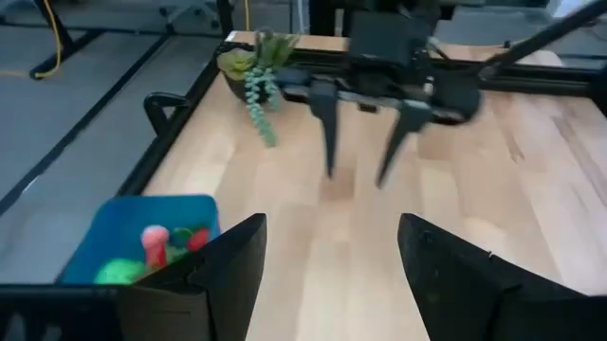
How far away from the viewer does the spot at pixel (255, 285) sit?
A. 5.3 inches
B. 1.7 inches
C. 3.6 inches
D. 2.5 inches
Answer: C. 3.6 inches
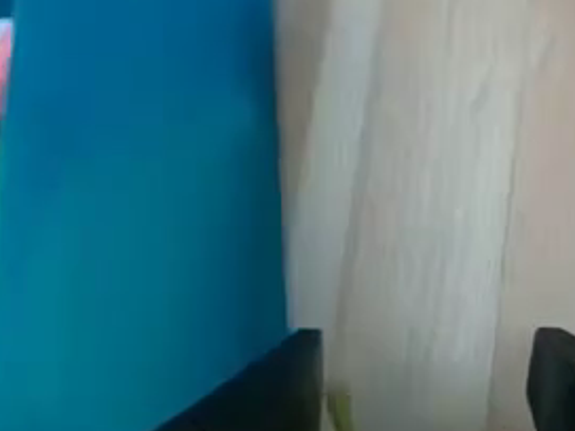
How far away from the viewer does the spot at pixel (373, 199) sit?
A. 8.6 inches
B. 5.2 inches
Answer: B. 5.2 inches
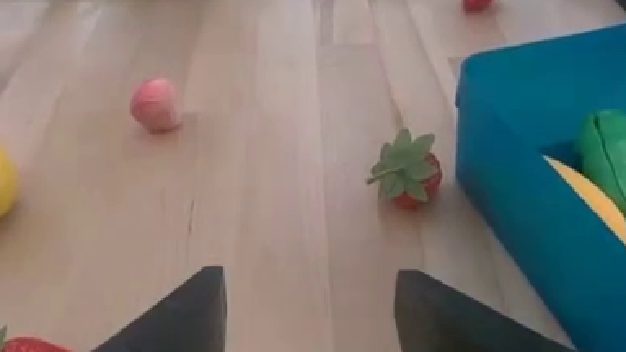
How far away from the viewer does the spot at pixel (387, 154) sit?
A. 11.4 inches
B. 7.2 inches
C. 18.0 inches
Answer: A. 11.4 inches
